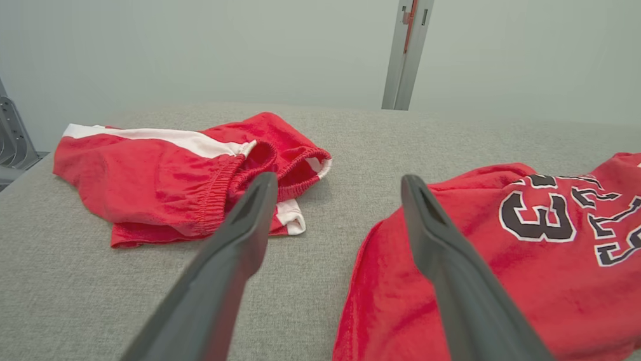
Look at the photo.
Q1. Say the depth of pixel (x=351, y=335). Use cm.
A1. around 19.9 cm

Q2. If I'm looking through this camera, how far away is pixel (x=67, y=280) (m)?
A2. around 0.220 m

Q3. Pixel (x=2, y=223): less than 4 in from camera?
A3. no

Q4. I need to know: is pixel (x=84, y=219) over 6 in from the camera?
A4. yes

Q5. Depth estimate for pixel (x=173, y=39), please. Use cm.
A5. around 71.7 cm

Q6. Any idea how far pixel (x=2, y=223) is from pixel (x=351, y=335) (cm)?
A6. around 31.0 cm

